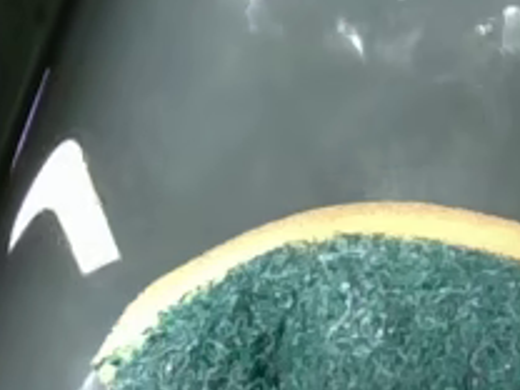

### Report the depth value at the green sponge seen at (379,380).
Maybe 7.6cm.

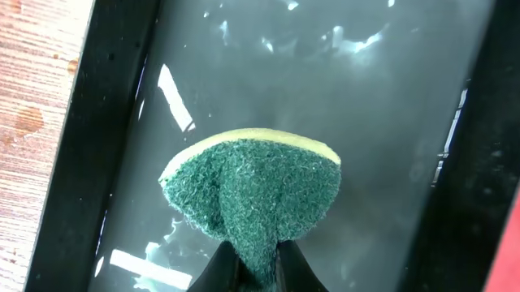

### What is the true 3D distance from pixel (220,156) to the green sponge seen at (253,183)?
I get 1.3cm.

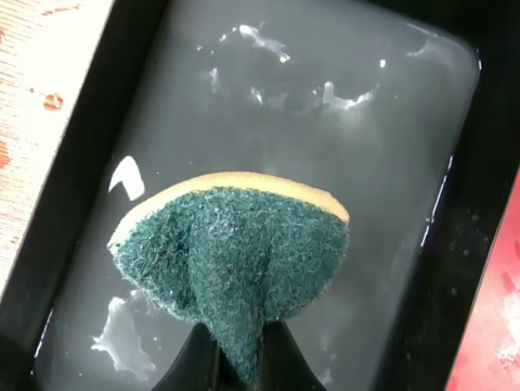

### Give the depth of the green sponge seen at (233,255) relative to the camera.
8.0cm.

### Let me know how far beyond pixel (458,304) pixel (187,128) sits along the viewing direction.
It's 2.8cm deeper.

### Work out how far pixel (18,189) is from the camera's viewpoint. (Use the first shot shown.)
Roughly 19.2cm.

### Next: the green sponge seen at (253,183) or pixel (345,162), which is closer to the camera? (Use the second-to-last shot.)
The green sponge seen at (253,183) is closer.

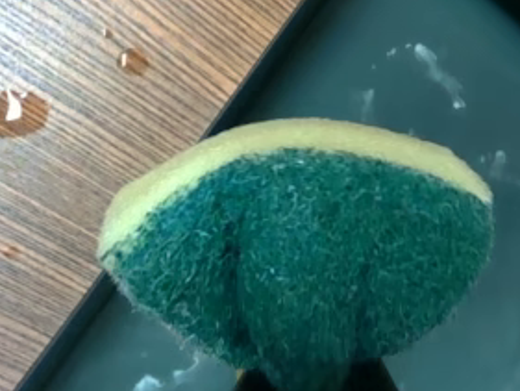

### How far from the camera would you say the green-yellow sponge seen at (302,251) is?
Roughly 8.4cm.

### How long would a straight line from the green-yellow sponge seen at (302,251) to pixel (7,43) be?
It comes to 16.2cm.

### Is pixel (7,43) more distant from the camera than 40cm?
No

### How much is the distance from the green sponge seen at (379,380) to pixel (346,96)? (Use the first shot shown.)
It's about 12.1cm.

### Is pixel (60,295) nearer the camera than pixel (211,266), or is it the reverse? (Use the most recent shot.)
It looks like pixel (211,266) is nearer.

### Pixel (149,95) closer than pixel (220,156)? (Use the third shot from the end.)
No

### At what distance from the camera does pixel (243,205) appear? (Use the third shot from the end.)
The camera is 7.9cm from pixel (243,205).

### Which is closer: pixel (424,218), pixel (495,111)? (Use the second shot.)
Should be pixel (495,111).

